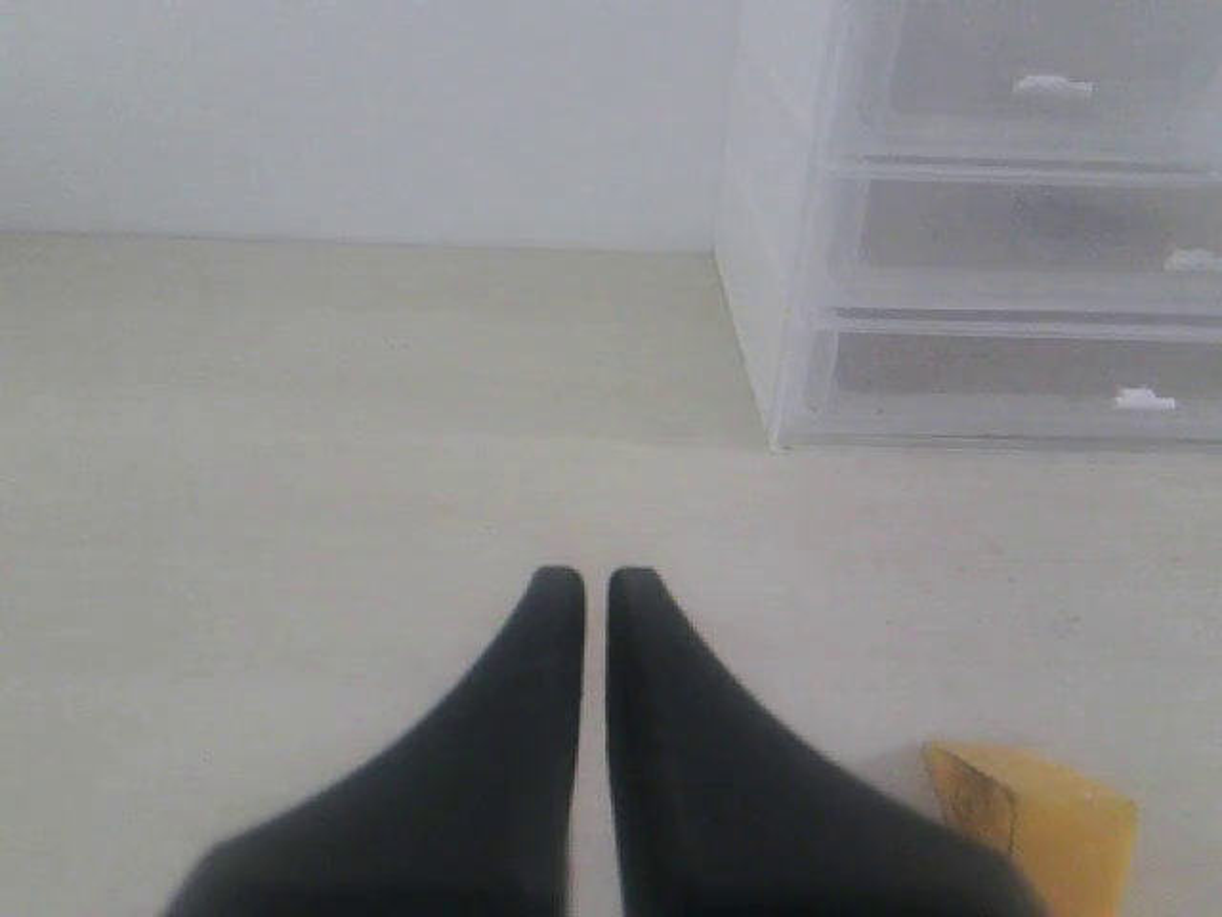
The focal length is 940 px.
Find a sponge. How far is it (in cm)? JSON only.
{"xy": [1041, 828], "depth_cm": 26.3}
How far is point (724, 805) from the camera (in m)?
0.064
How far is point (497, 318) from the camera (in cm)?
58.8
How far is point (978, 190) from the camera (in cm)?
41.4
